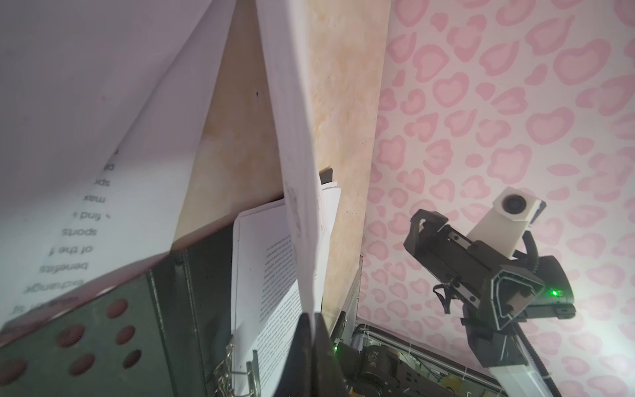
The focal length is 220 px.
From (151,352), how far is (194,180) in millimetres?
85

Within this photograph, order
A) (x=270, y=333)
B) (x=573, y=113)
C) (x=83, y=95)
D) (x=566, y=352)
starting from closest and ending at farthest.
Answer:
1. (x=83, y=95)
2. (x=270, y=333)
3. (x=573, y=113)
4. (x=566, y=352)

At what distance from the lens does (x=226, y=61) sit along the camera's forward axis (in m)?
0.12

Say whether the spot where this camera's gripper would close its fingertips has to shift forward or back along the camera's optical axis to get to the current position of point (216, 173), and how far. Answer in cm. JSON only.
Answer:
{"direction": "forward", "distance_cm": 3.7}

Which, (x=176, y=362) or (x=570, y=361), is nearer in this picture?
(x=176, y=362)

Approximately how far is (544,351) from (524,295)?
2.243 feet

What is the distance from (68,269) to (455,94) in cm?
65.9

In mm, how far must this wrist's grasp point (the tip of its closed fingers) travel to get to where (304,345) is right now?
21

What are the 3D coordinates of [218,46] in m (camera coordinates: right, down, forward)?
(-0.048, -0.074, 0.116)

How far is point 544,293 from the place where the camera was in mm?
281

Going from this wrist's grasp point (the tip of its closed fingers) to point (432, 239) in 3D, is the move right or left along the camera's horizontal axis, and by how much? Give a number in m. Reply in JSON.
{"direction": "right", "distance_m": 0.169}

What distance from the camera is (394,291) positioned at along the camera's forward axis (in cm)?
77.7

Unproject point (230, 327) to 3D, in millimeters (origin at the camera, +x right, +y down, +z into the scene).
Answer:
(-60, 91, 168)

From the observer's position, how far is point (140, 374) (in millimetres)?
110

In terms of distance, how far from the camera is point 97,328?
89 mm

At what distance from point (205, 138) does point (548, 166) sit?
2.292 feet

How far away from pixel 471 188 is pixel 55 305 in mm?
711

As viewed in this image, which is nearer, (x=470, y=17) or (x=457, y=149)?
(x=470, y=17)

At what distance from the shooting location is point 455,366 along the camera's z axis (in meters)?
0.71

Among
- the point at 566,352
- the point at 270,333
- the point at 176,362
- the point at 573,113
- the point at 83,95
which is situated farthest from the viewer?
the point at 566,352

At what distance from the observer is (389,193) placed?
66.5cm

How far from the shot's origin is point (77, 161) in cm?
7.6

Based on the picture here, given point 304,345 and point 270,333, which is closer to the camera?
point 304,345

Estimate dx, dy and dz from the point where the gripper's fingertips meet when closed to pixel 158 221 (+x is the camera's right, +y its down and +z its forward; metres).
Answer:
(-0.071, -0.041, 0.011)

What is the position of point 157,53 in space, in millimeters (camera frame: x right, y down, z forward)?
(-62, -55, 91)

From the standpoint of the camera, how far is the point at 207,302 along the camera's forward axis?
5.58 inches

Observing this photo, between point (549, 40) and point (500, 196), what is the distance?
1.284 ft
